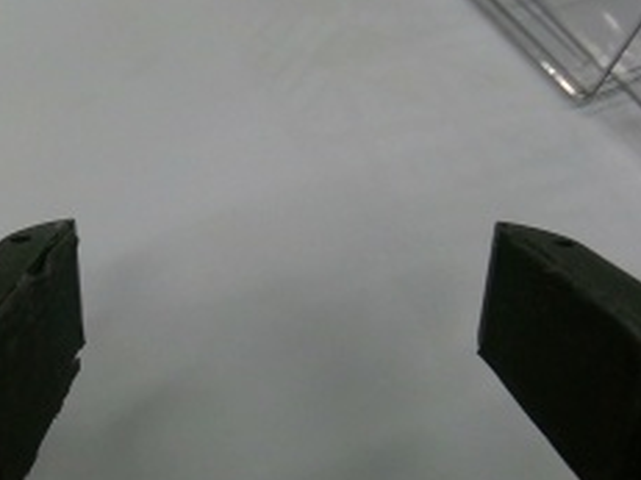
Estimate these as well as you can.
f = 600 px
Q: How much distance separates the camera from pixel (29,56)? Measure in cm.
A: 16.2 centimeters.
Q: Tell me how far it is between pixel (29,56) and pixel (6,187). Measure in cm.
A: 4.7 centimeters.
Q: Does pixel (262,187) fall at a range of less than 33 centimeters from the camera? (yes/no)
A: Yes.
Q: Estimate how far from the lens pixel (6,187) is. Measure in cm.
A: 13.8 centimeters.
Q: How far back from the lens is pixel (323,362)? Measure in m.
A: 0.127 meters.
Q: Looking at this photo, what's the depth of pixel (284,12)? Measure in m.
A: 0.182 meters.
